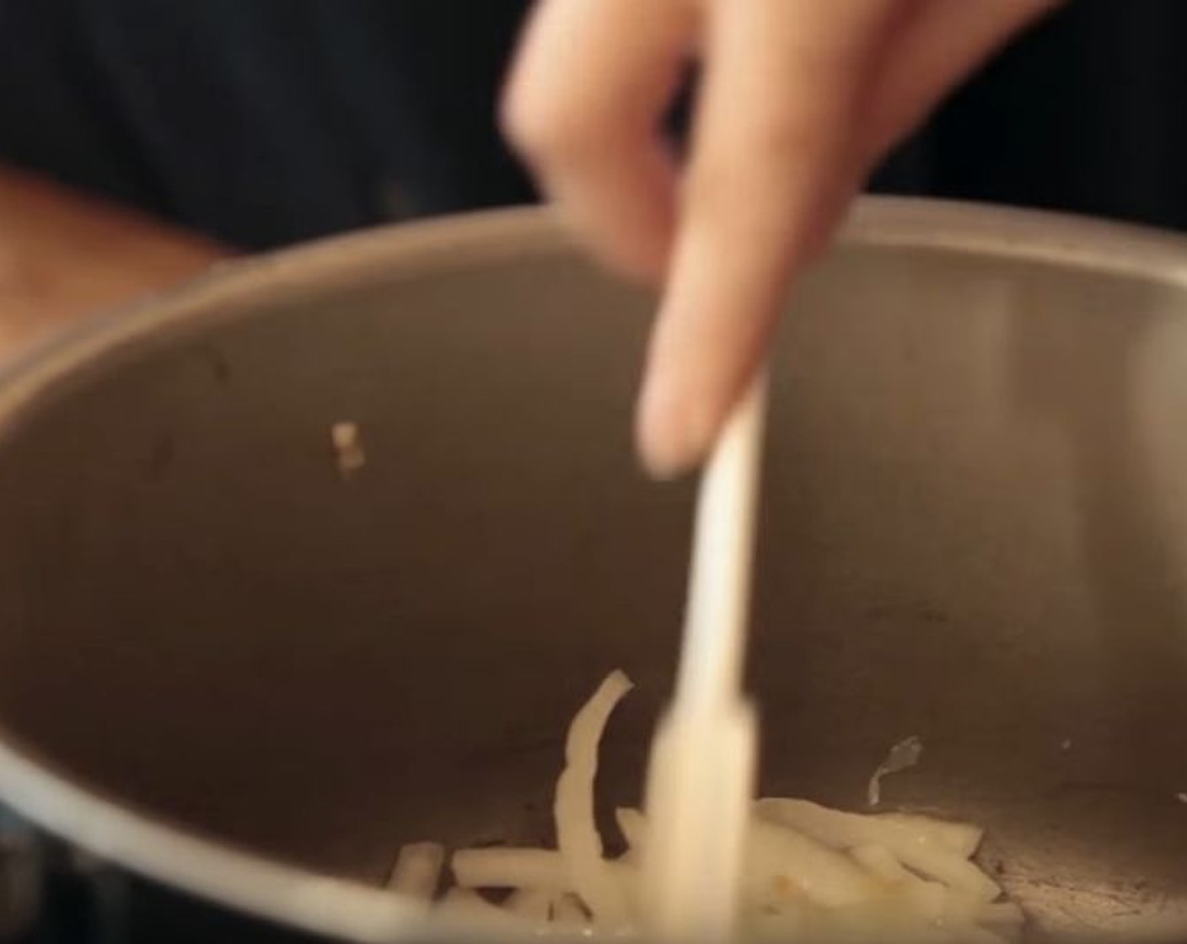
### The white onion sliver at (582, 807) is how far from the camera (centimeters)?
66.5 cm

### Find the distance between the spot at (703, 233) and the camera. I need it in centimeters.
48.8 cm

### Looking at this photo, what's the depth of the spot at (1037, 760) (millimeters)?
674 mm

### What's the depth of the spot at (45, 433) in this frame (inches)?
23.5 in

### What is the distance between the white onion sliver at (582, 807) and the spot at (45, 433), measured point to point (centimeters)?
13.8 cm

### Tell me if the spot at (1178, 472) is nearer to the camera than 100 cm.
yes

